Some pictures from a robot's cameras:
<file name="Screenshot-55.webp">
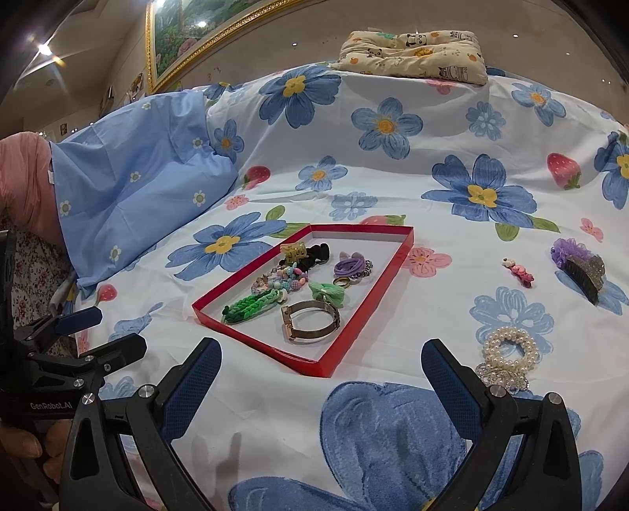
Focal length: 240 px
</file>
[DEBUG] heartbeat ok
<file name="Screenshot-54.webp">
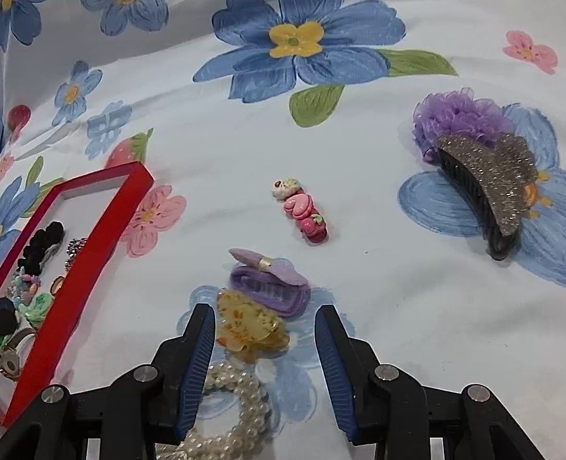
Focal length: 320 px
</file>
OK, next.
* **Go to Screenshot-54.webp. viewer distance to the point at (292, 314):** 0.18 m
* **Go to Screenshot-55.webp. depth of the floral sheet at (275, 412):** 0.15 m
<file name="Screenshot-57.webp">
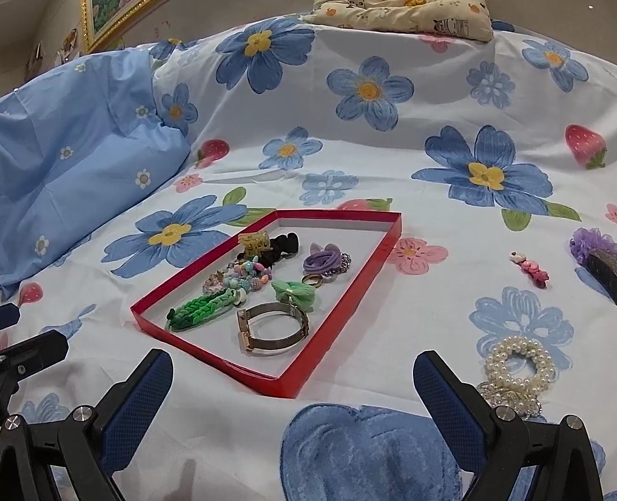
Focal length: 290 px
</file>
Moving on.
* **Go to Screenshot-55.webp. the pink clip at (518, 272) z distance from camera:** 0.24 m
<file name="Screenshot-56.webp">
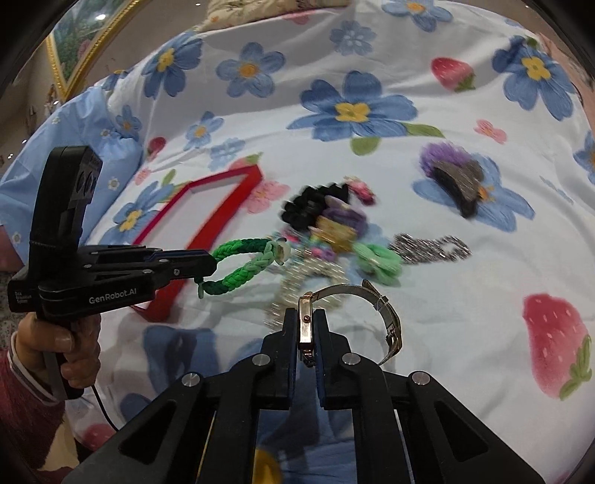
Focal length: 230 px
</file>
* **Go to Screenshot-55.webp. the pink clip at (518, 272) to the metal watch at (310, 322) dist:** 0.28 m
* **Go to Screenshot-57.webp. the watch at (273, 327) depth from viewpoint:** 0.26 m
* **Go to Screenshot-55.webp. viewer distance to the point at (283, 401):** 0.15 m
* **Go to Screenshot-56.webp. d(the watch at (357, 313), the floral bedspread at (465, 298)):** 0.09 m
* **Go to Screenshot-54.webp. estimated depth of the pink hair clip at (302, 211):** 0.21 m
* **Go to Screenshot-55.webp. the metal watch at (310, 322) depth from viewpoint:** 0.26 m
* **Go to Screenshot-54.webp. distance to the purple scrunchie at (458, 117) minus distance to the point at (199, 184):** -0.08 m
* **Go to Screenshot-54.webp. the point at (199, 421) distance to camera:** 0.15 m
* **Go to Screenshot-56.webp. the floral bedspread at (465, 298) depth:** 0.15 m
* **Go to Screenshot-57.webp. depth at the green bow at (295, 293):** 0.27 m
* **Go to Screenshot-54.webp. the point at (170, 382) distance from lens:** 0.07 m
